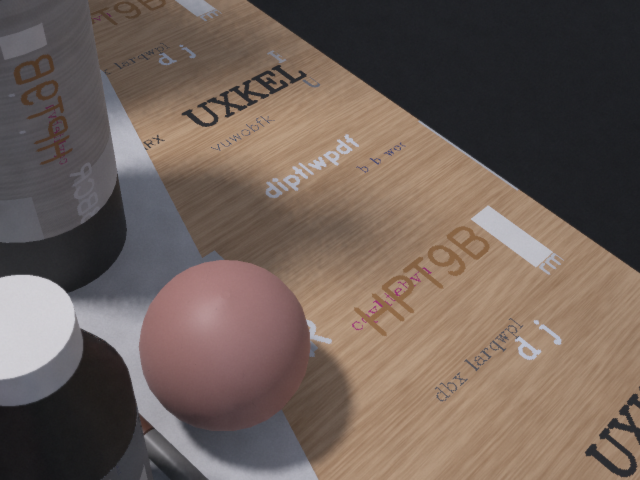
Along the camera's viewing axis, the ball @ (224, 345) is 25 centimetres out.
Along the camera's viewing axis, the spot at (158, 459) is 28 centimetres out.
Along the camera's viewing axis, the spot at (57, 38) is 25 centimetres out.
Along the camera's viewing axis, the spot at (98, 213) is 32 centimetres out.
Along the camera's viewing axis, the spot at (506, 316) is 35 centimetres out.
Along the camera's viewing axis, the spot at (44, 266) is 32 centimetres out.
